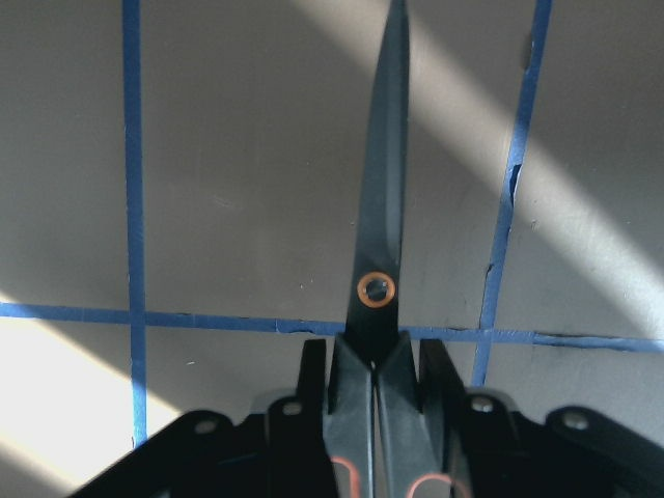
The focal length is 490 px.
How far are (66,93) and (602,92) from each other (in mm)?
320

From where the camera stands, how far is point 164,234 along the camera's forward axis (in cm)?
30.3

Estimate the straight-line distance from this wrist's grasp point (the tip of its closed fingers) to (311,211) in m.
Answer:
0.161

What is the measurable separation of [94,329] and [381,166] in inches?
10.22

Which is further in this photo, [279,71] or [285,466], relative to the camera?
[279,71]

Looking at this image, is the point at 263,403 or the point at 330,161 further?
the point at 263,403

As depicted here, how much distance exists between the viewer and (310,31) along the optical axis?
0.279m

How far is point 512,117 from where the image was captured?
0.982 ft

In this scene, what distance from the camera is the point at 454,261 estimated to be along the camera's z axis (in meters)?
0.321

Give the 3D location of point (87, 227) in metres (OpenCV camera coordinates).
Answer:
(-0.156, -0.012, 0.298)

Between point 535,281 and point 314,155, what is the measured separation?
0.171 metres

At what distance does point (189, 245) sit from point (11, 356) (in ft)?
0.463

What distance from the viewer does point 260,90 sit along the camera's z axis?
28.5cm

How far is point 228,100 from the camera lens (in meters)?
0.285

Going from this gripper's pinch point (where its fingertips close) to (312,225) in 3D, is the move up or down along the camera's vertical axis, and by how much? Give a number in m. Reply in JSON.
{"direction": "up", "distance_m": 0.053}

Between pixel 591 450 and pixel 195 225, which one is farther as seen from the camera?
pixel 195 225

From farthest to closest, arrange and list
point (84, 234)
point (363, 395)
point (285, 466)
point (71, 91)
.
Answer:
point (84, 234) > point (71, 91) > point (363, 395) > point (285, 466)

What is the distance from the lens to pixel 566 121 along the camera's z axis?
0.302 m

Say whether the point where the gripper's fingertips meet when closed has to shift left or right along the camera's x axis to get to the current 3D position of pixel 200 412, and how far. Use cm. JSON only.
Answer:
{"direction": "left", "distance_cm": 4.3}

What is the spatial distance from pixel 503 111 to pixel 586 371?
0.649 ft

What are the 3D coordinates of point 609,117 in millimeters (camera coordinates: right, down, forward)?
(169, -82, 304)

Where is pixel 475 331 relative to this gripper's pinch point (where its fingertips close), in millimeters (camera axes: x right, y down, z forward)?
(82, 19, 176)

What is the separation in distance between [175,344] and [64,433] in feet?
0.340

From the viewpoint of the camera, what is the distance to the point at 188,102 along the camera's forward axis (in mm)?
284

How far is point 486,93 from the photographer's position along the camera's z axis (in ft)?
0.966

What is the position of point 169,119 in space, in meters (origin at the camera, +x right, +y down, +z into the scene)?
(-0.101, -0.076, 0.286)

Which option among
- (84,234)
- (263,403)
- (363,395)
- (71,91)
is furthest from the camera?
(263,403)
